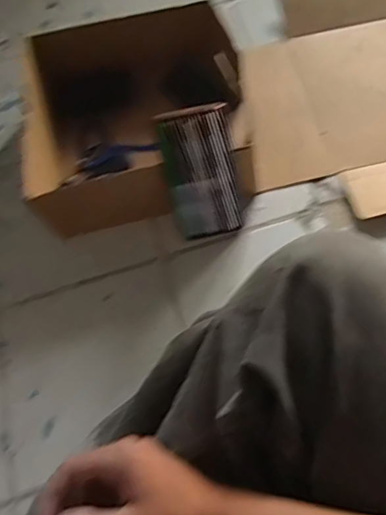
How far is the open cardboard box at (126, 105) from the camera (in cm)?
65.4
